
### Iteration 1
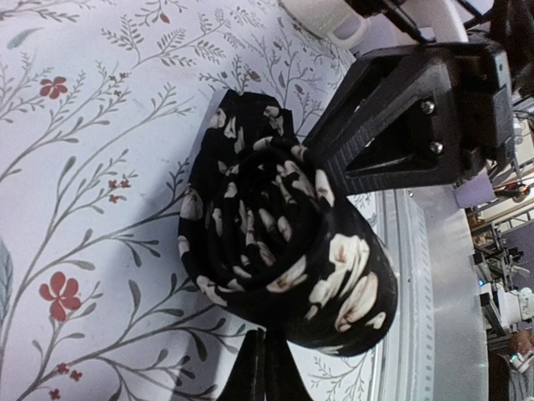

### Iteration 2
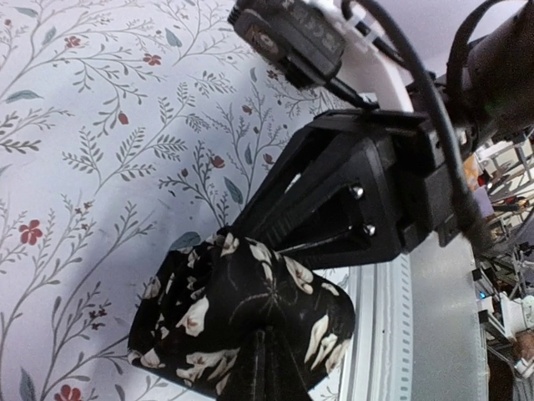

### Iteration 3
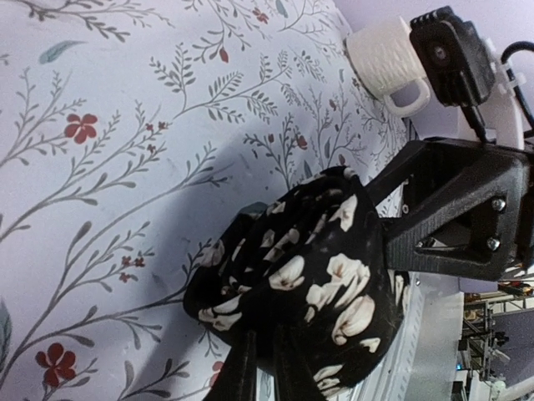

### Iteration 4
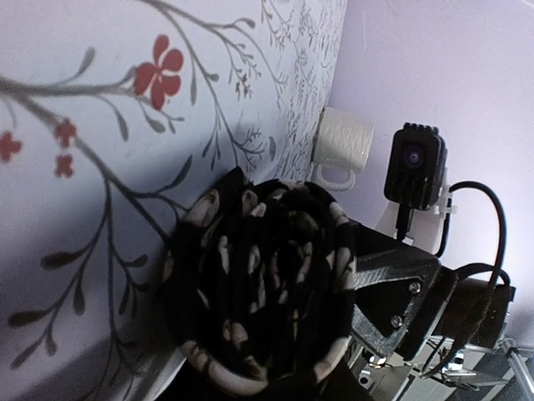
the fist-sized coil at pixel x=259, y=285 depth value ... 0.082 meters
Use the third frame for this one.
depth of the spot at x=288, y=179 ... 0.176 meters
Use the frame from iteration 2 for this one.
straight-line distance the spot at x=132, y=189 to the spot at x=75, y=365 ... 0.109 meters
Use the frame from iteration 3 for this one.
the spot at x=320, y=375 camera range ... 0.093 meters
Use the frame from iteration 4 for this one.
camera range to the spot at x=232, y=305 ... 0.073 meters
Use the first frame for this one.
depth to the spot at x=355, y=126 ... 0.117 meters
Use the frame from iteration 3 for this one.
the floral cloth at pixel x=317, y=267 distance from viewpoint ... 0.087 meters
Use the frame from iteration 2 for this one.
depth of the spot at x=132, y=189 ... 0.166 meters
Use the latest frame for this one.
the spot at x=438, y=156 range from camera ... 0.152 meters
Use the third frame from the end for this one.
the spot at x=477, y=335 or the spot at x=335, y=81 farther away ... the spot at x=477, y=335
